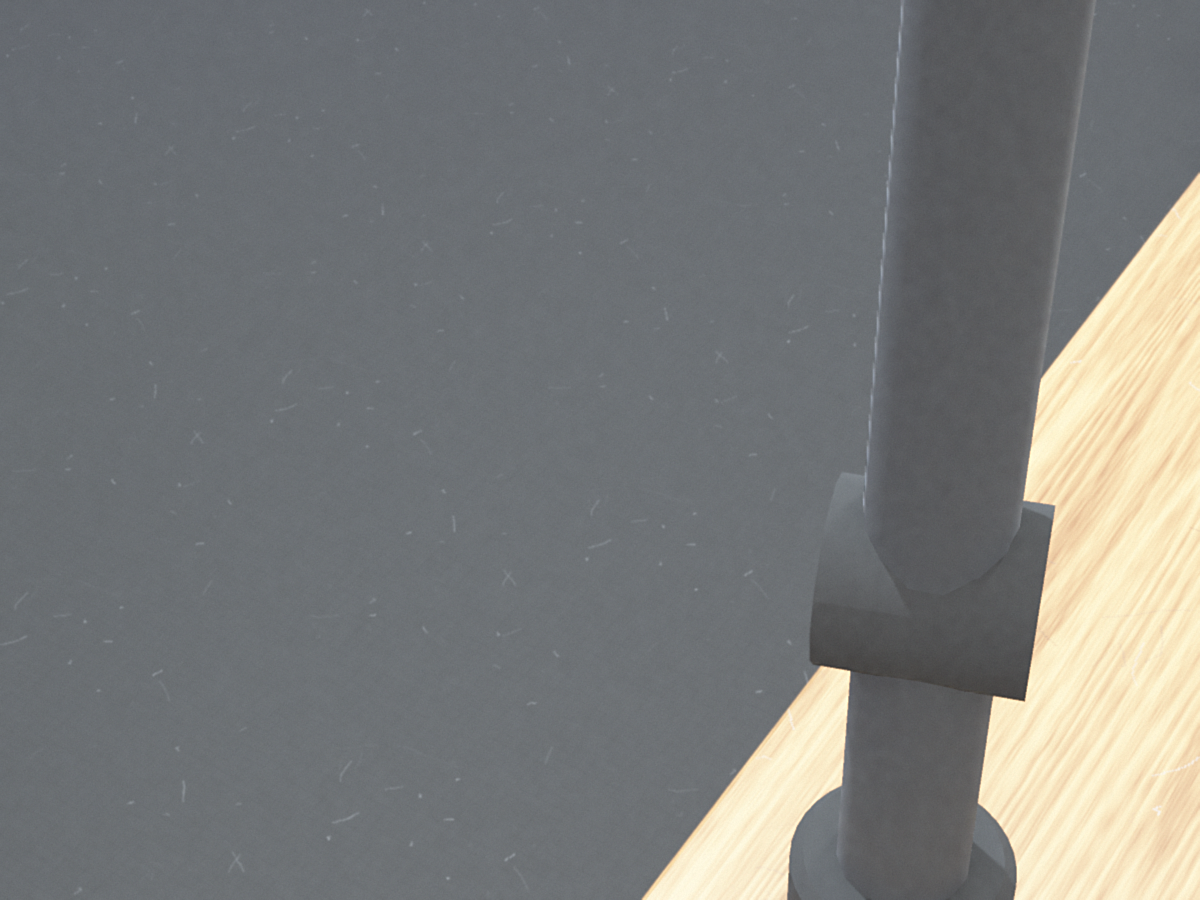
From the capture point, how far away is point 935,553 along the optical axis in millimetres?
510

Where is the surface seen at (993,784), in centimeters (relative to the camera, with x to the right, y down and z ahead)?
(13.0, 11.1, 68.2)

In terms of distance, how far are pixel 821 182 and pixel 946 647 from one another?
1970 millimetres

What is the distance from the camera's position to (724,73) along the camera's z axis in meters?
2.641

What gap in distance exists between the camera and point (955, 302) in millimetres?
461

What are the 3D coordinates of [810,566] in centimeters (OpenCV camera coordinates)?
(20.0, 11.1, 196.2)

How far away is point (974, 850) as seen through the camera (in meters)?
0.619

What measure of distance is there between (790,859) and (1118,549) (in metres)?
0.213

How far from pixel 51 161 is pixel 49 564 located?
0.725 metres

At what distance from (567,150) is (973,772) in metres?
2.001

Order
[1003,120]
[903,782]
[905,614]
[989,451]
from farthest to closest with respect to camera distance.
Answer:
[903,782] > [905,614] > [989,451] > [1003,120]

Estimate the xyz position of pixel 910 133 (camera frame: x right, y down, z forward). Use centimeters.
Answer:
(6.7, -6.8, 44.4)

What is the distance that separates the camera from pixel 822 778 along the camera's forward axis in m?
0.686

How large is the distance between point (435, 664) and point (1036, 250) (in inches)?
57.70

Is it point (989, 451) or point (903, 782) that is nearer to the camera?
point (989, 451)

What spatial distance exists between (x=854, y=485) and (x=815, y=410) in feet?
5.266

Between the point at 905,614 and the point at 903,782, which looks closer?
the point at 905,614

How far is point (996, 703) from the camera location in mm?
709

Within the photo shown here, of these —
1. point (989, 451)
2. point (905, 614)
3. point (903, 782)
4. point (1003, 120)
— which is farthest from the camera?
point (903, 782)

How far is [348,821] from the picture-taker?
1.747m

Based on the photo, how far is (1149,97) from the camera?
2.569 metres

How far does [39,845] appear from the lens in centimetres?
173.7
